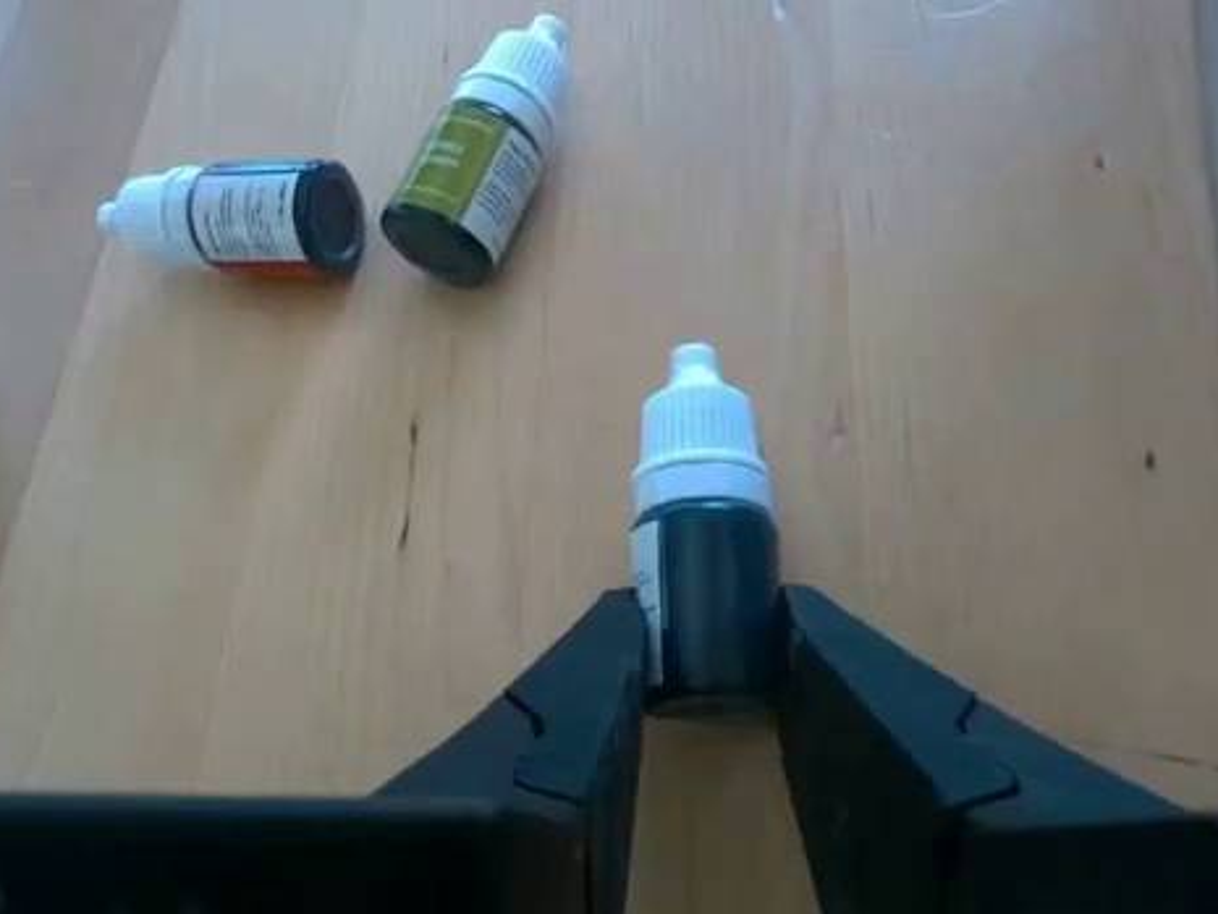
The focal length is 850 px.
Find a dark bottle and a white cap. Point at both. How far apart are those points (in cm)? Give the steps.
Dark bottle: at (705, 532), depth: about 9.3 cm
White cap: at (698, 443), depth: about 9.9 cm
Difference in the image plane: about 1.0 cm
Depth difference = 9.9 - 9.3 = 0.6 cm
Total distance = sqrt(difference in the image plane^2 + depth difference^2) = sqrt(1.0^2 + 0.6^2) = 1.2 cm
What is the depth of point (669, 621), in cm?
9.0
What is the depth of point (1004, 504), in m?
0.099
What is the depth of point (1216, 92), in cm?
11.0
